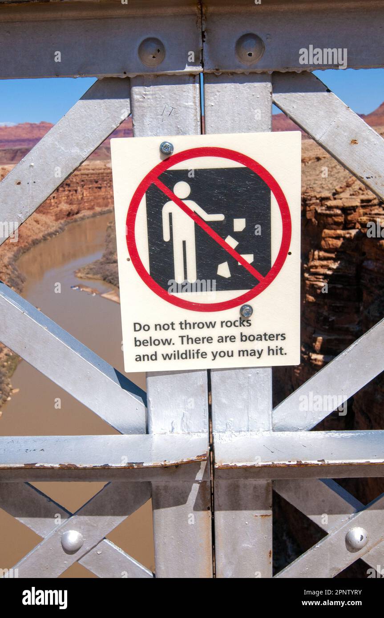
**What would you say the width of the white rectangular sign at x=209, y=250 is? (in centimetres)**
22.9 cm.

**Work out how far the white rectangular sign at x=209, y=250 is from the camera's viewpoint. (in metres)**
0.918 m.

